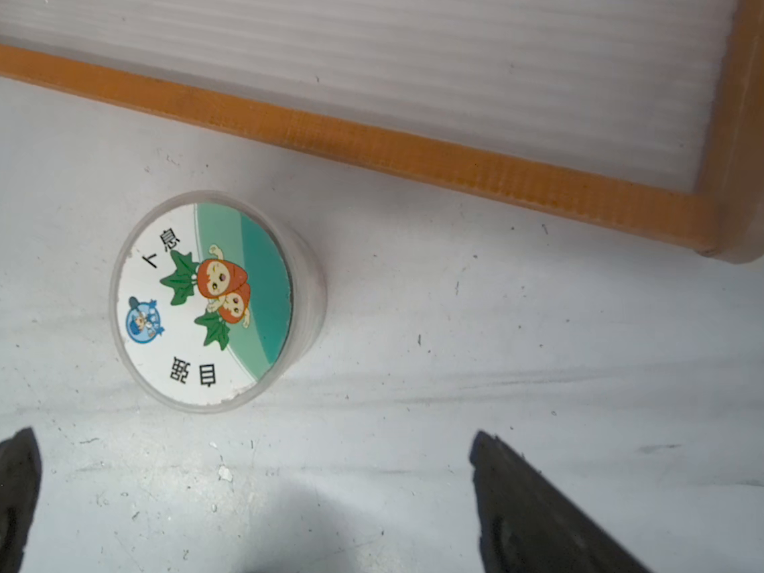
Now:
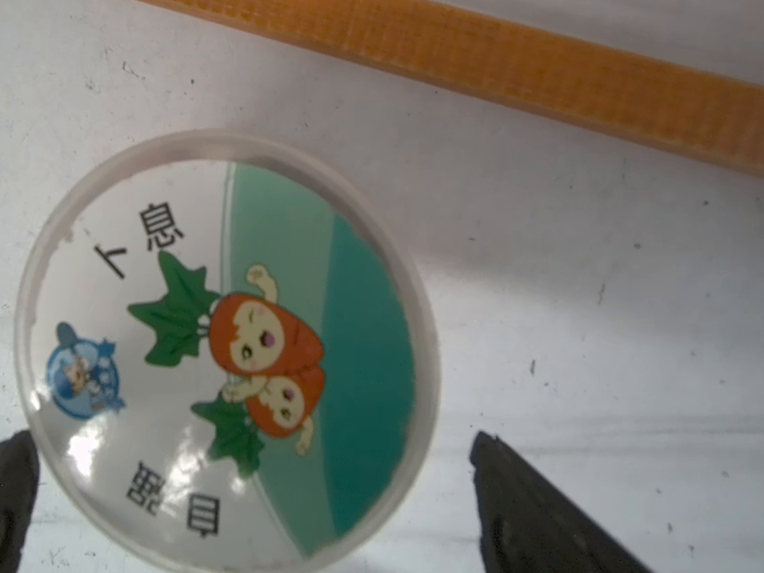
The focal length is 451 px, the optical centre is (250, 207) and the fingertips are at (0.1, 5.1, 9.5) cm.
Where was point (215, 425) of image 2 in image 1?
[206, 326]
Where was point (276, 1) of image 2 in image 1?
[249, 118]
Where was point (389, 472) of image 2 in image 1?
[287, 329]
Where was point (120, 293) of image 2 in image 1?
[155, 275]
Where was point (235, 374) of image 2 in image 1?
[211, 298]
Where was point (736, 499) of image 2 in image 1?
[563, 432]
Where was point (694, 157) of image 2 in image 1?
[477, 194]
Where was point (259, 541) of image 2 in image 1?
[235, 380]
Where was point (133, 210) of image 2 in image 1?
[156, 235]
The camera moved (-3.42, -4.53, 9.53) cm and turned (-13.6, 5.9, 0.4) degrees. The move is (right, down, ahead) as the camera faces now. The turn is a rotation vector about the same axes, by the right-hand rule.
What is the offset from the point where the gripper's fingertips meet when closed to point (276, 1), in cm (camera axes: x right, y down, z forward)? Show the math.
Same point in image 1: (249, 118)
Lens distortion: small
Without the rotation = (249, 118) rotated by (13.6, -5.9, -0.4) degrees = (199, -2)
Disparity in x = 199 − 276 = -77 px
Pixels from centre = 199 − 250 = -51 px
Depth = (focal length × move right − pixels from centre × move ahead) ÷ disparity = (451 × (-3.42) − (-51) × 9.53) ÷ (-77) = (-1542.42 − (-486.03)) ÷ (-77) = -1056.39 ÷ (-77) = 13.7 cm
Right of the camera ≈ 0.8 cm
Down from the camera ≈ -5.8 cm
Offset = (right, down, depth) − fingertips = (0.8, -5.8, 13.7) − (0.1, 5.1, 9.5) = (0.7, -10.9, 4.2) cm
Between the fingers? no
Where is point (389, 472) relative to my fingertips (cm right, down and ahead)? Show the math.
Same point in image 1: (287, 329)
Lens distortion: small
Without the rotation = (287, 329) rotated by (13.6, -5.9, -0.4) degrees = (240, 219)
Disparity in y = 219 − 472 = -253 px
Pixels from centre = 219 − 207 = 12 px
Depth = (focal length × move down − pixels from centre × move ahead) ÷ disparity = (451 × (-4.53) − 12 × 9.53) ÷ (-253) = (-2043.03 − 114.36) ÷ (-253) = -2157.39 ÷ (-253) = 8.5 cm
Right of the camera ≈ 2.6 cm
Down from the camera ≈ 4.7 cm
Offset = (right, down, depth) − fingertips = (2.6, 4.7, 8.5) − (0.1, 5.1, 9.5) = (2.5, -0.4, -1.0) cm
Between the fingers? maybe
